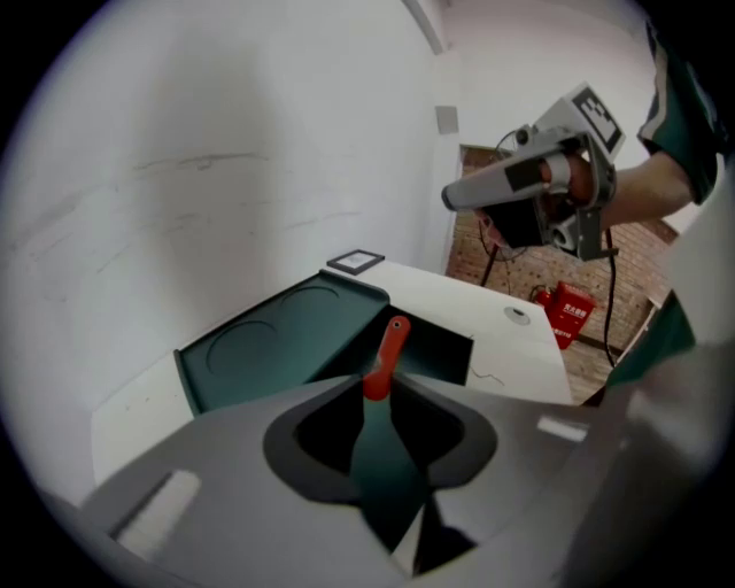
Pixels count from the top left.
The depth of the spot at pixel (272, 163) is 26.3 centimetres.
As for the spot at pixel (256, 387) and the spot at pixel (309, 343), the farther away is the spot at pixel (309, 343).
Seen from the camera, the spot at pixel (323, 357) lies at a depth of 15.7 centimetres.
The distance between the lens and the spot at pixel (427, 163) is 92.4 centimetres.
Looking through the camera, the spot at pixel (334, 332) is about 18.4 centimetres away.
